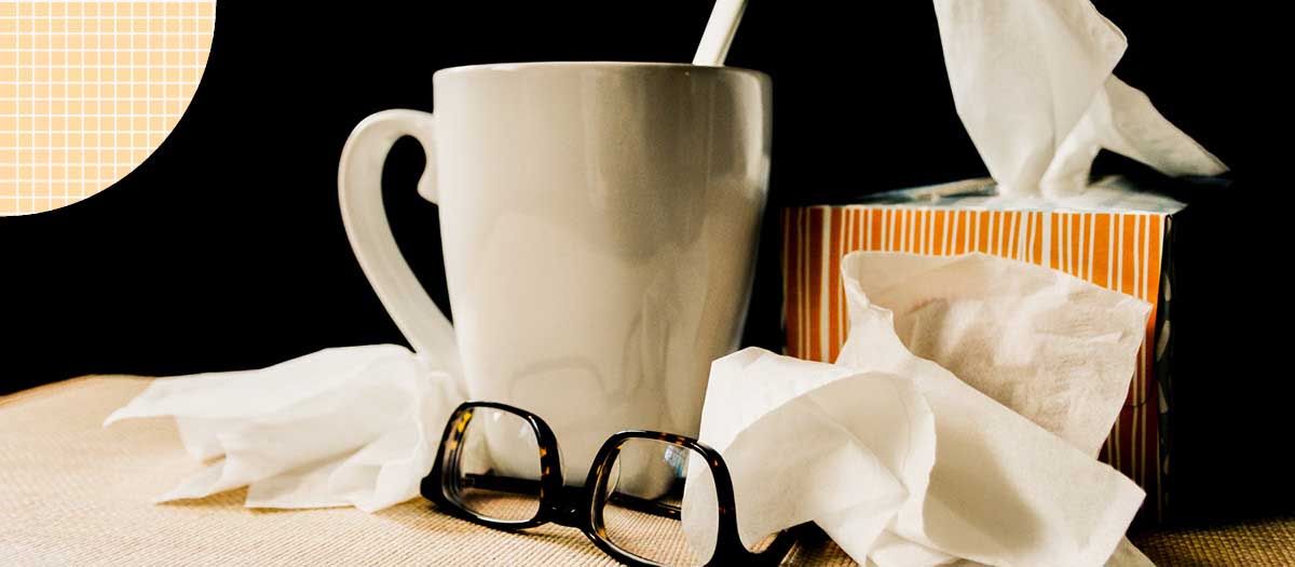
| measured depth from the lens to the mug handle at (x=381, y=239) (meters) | 0.401 |
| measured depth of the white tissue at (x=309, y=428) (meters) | 0.396 |
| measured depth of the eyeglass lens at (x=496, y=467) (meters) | 0.396 |
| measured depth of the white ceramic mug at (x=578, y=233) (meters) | 0.357 |
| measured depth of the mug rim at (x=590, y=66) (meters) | 0.349 |
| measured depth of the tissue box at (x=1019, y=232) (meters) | 0.346 |
